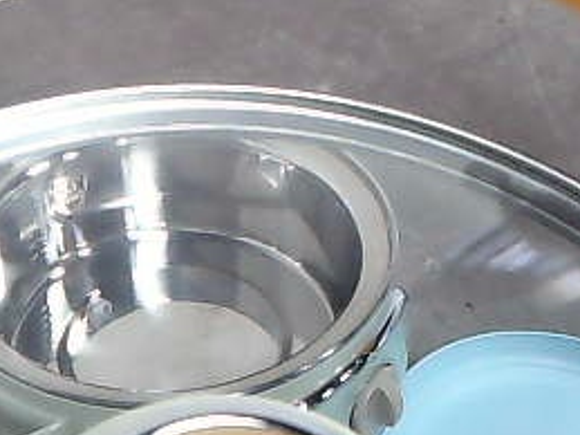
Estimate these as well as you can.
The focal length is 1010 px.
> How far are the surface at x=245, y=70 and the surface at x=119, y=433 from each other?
29.4 in
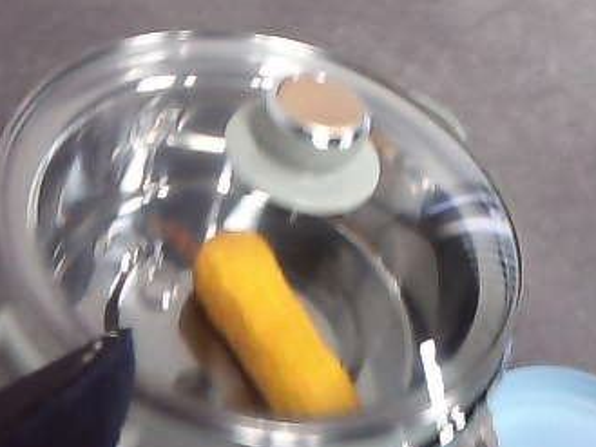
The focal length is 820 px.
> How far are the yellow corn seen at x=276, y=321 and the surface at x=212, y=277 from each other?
1.6 in
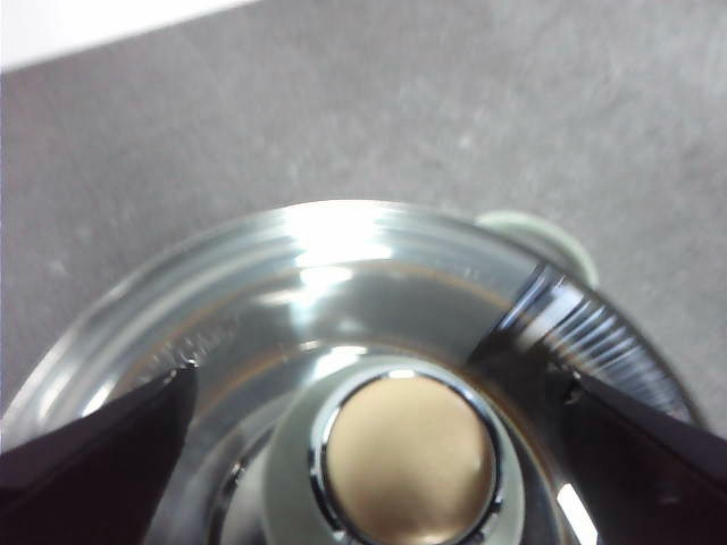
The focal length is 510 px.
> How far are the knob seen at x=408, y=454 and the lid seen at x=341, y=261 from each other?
4.5 in
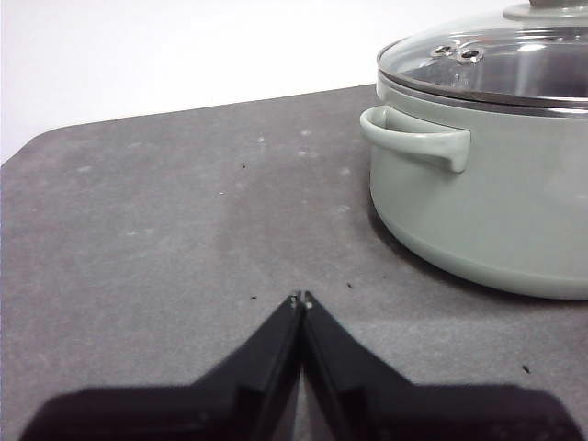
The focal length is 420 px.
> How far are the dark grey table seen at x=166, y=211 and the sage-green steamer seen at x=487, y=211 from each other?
12.4 in
